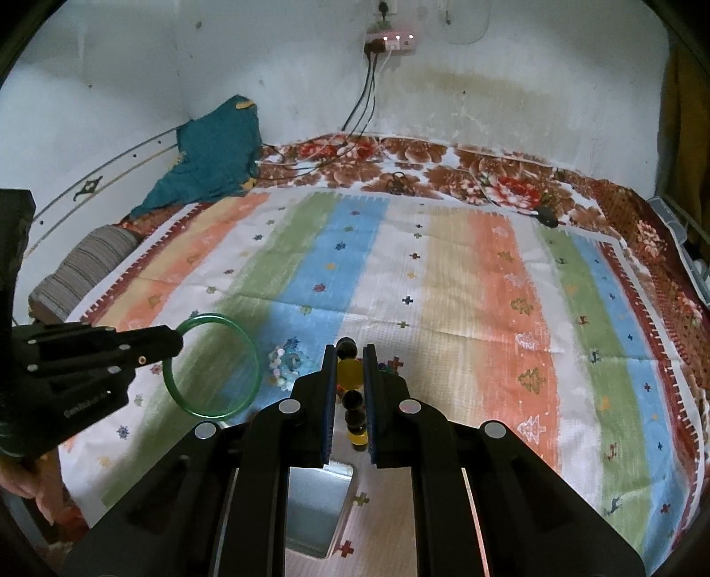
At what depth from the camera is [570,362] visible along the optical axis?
296 millimetres

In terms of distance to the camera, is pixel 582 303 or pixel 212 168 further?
pixel 212 168

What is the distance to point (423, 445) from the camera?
0.060 metres

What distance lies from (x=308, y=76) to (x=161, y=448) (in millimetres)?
1103

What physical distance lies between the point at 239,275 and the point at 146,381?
0.828 ft

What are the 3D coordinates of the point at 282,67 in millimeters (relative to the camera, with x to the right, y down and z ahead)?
(-269, -831, 744)

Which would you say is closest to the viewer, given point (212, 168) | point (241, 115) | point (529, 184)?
point (529, 184)

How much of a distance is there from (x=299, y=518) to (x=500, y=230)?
0.634 metres

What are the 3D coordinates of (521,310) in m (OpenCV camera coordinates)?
(0.264, 0.032, 0.374)

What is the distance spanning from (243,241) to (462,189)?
57.8 centimetres

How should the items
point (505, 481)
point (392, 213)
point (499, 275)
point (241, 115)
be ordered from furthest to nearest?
point (241, 115) > point (392, 213) > point (499, 275) > point (505, 481)

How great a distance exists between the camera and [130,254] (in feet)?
1.836

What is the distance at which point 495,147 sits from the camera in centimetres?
75.5

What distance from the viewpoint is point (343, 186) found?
727mm

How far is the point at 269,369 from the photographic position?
330mm

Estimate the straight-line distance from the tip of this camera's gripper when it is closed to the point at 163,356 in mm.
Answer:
121

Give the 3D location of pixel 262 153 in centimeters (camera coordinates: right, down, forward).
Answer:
(-34.9, -52.2, 91.1)

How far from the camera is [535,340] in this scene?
33.2cm

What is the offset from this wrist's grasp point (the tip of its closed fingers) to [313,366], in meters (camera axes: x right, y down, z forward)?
(-0.052, 0.059, 0.202)

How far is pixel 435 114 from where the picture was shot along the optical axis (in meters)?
0.749

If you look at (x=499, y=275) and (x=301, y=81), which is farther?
(x=301, y=81)

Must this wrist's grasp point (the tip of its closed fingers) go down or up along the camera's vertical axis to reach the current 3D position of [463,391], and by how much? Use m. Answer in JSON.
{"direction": "down", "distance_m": 0.085}

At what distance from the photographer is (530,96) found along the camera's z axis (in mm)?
583

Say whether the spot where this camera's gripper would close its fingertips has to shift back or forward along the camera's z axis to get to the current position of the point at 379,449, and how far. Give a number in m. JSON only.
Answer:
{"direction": "back", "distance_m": 0.064}

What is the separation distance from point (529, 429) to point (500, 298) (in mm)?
216

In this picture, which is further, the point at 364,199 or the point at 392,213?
the point at 364,199

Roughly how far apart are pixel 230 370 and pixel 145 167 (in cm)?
103.9
